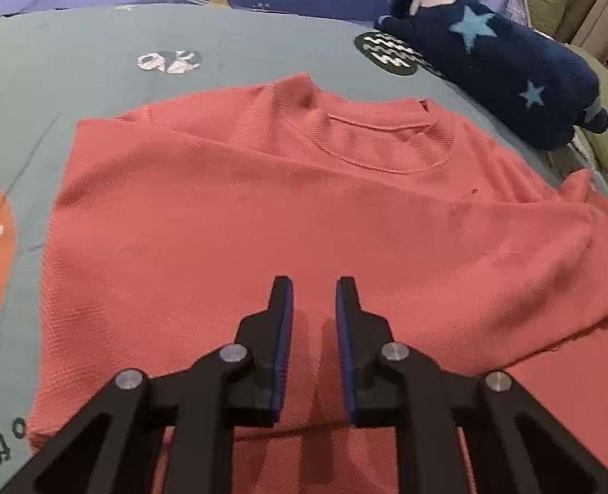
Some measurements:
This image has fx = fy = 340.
Input: Please estimate how far the surface at (251,39) lies from the surface at (334,334). [cm]
Output: Approx. 24.8 cm.
Input: What's the camera's distance to the surface at (334,334)? [cm]
Output: Approx. 13.5 cm.
Input: Would you say the surface at (42,322) sits under 20 cm away from the camera? Return a boolean.
Output: True
Input: distance between the surface at (40,68) and the surface at (234,102)? [cm]
Output: Approx. 20.4 cm.
Input: What's the camera's distance to the surface at (234,102)? [cm]
Output: Approx. 18.7 cm.
Input: How far into the scene is the surface at (40,68), counting from the camera? [cm]
Output: Approx. 20.1 cm.
Input: Please report the distance between the lens and the surface at (201,3). [cm]
Output: Approx. 38.5 cm.
